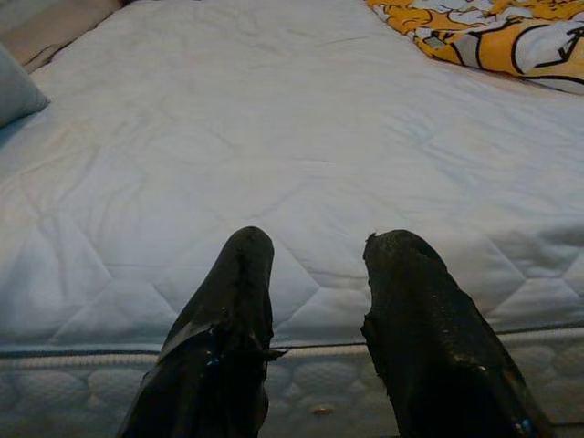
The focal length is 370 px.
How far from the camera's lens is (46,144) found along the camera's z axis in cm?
45.0

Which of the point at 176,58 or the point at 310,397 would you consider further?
the point at 176,58

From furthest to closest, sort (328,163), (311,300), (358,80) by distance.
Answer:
1. (358,80)
2. (328,163)
3. (311,300)

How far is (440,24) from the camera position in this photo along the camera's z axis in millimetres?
747

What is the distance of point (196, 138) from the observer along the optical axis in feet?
1.50

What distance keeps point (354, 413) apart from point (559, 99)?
0.49 metres

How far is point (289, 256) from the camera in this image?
323 mm

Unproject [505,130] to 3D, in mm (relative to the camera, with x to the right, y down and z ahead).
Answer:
(261, -106, 452)

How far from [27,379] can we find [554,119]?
64.8cm

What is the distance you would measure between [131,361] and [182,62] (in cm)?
54.7

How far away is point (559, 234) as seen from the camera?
12.99 inches

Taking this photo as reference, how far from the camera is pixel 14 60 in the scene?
0.53 meters

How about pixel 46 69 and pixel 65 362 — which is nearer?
pixel 65 362

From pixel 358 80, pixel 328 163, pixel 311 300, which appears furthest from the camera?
pixel 358 80

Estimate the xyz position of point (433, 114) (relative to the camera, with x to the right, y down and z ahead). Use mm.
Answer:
(187, -135, 486)

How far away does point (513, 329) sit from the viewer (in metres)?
0.34

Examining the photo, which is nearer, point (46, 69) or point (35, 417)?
point (35, 417)

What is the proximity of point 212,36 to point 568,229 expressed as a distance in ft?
2.49

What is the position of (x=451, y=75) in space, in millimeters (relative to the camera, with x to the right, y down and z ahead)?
(251, -223, 580)

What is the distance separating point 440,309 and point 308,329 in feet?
0.88

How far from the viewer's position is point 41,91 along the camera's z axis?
0.58 metres

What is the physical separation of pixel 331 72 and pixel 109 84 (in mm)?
372

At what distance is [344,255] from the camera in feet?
1.06
